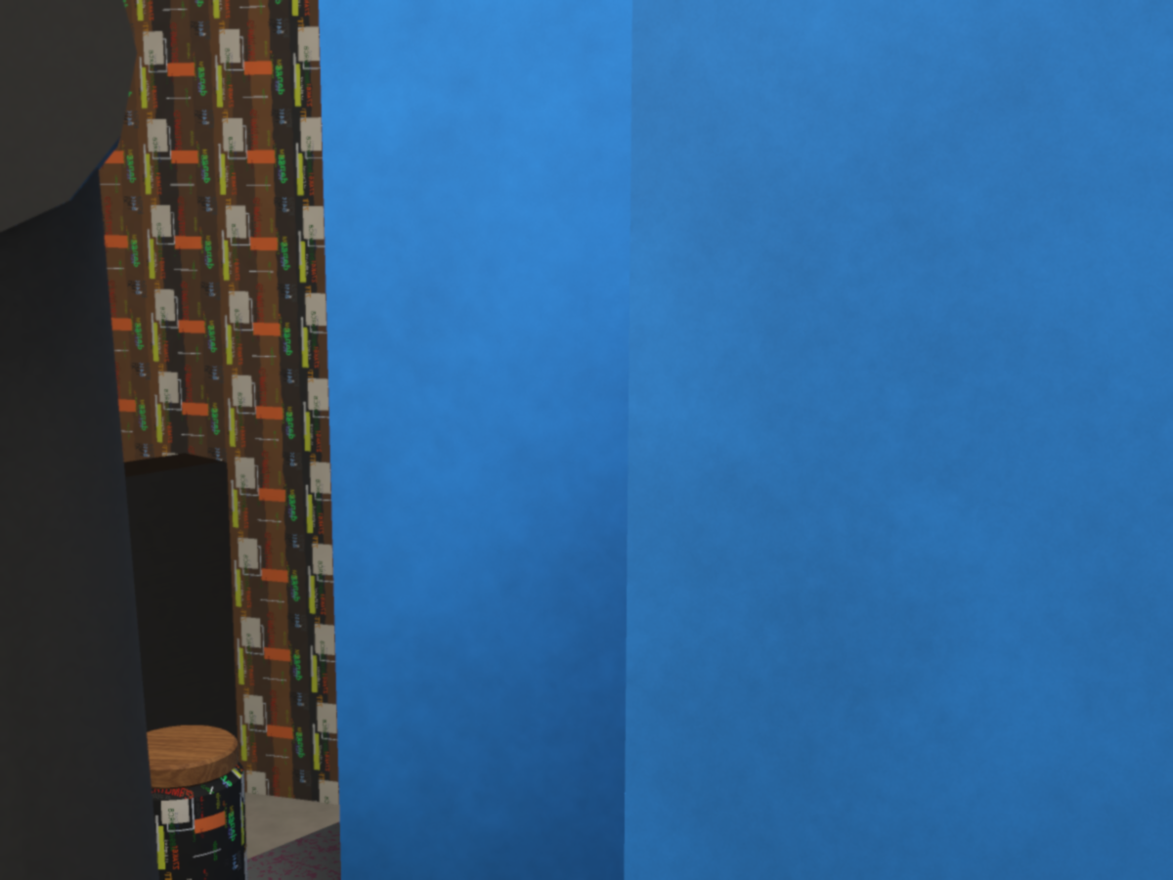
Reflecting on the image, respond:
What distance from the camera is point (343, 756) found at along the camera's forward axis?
3.005 feet

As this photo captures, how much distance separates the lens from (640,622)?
1.533ft

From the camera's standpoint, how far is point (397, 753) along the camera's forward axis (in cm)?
90.6

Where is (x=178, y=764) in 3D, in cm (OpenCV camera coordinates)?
(-24.4, 19.4, 86.7)

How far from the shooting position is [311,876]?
103.4 cm

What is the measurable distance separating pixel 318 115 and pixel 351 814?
8.055ft

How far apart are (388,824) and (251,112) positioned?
100.14 inches

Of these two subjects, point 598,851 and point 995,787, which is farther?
point 598,851

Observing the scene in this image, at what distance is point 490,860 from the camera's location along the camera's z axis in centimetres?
90.2

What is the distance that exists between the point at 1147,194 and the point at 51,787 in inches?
11.52

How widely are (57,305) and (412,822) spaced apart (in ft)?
2.33

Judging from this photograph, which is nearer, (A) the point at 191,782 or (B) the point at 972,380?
(B) the point at 972,380

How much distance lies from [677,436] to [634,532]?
0.04m

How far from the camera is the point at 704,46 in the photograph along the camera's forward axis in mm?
428

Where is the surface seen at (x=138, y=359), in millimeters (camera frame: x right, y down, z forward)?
(-1041, -187, 3370)

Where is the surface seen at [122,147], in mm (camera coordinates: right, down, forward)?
(-1053, -664, 3292)

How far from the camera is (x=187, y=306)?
10.867 ft

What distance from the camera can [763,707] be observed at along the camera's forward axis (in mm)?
449

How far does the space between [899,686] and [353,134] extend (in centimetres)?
54.1

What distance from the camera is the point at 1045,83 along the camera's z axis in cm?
38.0

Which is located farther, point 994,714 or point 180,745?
point 180,745
